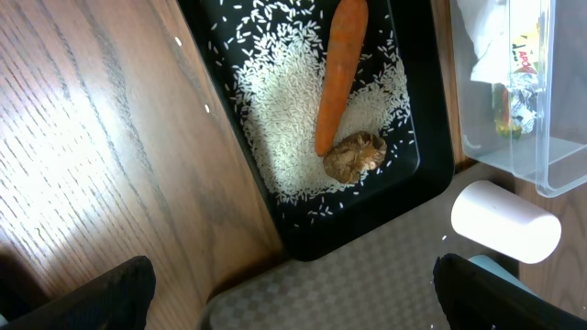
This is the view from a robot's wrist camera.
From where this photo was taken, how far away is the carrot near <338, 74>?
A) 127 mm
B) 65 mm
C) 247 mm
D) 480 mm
C

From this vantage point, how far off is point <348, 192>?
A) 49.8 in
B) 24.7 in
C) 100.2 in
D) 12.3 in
D

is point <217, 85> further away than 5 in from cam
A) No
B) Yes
B

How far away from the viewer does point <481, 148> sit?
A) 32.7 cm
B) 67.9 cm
A

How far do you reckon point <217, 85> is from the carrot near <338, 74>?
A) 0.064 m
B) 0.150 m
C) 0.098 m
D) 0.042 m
C

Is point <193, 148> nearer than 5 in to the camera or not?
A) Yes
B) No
B

